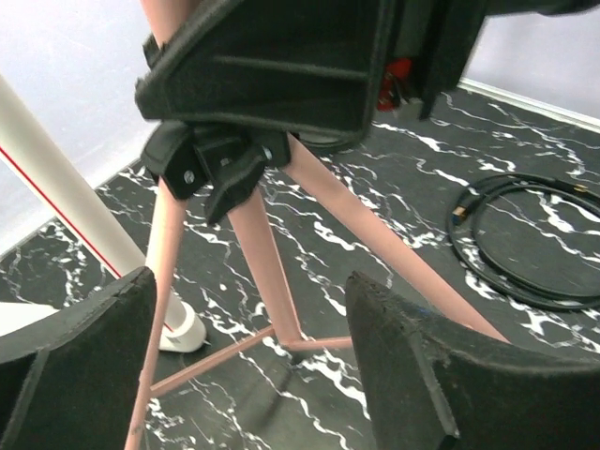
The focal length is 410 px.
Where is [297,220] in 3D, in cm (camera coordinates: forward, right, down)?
(45.5, -0.4, -0.5)

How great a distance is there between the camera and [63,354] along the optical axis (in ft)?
0.235

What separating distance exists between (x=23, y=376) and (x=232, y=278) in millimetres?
362

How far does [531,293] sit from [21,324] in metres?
0.482

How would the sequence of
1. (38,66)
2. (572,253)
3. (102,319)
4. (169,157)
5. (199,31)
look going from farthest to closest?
(38,66) > (572,253) > (169,157) > (199,31) > (102,319)

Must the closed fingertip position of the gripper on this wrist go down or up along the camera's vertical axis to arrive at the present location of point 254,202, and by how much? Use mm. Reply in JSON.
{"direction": "up", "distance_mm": 30}

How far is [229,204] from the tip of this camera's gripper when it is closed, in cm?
2.8

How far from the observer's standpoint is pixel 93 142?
0.524 m

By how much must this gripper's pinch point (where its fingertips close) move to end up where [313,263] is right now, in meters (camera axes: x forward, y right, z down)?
(0.271, 0.032, 0.021)

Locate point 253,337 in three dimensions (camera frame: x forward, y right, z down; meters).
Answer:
(0.366, -0.043, 0.102)

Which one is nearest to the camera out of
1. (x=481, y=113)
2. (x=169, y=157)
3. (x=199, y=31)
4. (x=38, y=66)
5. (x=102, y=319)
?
(x=102, y=319)

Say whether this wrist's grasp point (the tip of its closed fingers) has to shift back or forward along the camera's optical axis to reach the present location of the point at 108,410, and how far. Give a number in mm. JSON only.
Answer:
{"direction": "back", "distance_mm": 54}

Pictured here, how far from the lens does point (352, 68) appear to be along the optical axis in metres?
0.118

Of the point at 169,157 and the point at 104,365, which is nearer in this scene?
the point at 104,365

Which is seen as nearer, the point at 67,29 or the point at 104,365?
the point at 104,365

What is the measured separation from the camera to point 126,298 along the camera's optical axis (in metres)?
0.107

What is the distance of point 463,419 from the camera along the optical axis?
0.067 meters

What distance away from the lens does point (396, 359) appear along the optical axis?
0.096 metres

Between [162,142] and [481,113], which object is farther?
[481,113]

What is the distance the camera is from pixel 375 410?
4.38 inches

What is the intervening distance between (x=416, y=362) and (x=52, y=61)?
1.731 ft

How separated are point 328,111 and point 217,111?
1.49 inches

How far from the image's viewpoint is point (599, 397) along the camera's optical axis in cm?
4.7

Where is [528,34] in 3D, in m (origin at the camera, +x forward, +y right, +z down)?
(0.522, 0.275, -0.232)

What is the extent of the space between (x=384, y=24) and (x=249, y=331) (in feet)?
1.059

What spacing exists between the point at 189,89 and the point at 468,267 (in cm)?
33.8

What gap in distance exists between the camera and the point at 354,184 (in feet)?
1.569
